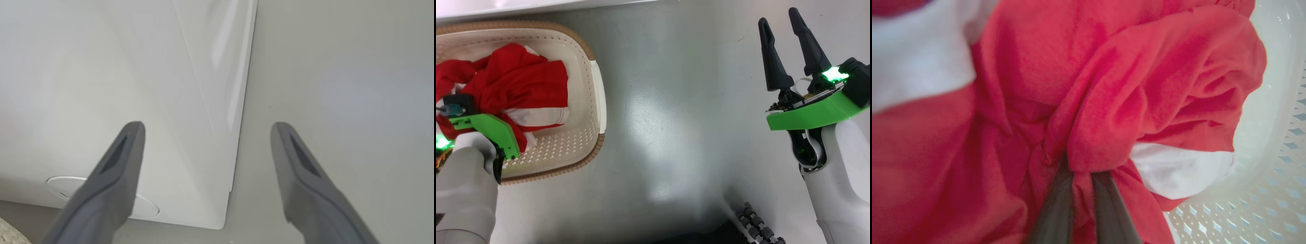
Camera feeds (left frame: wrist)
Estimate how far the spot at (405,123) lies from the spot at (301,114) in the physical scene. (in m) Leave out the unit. 0.108
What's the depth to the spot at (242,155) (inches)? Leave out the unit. 14.6
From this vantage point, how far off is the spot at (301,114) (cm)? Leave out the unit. 38.7
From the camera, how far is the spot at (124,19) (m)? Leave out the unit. 0.109
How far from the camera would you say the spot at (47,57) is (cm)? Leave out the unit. 11.9
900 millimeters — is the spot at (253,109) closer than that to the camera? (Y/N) Y
